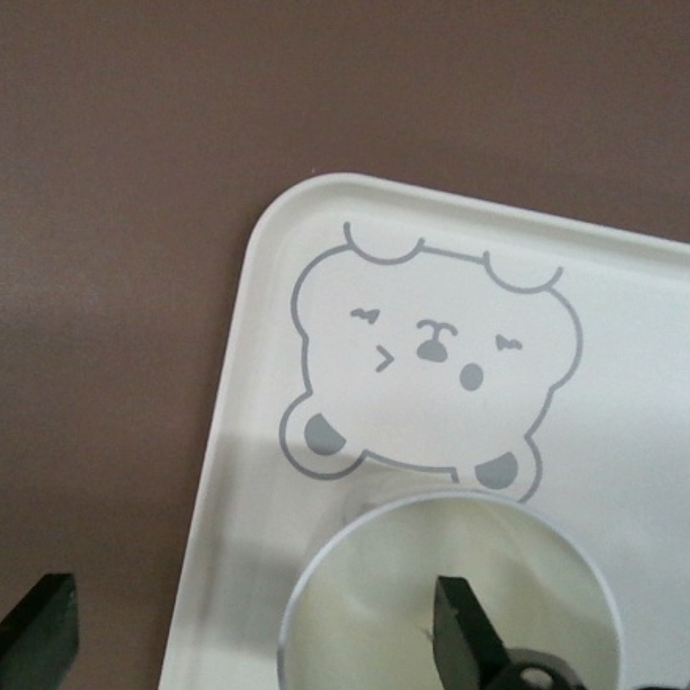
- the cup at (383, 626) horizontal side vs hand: right
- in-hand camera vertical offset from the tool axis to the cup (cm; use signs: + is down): +2.6
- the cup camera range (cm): 20.9
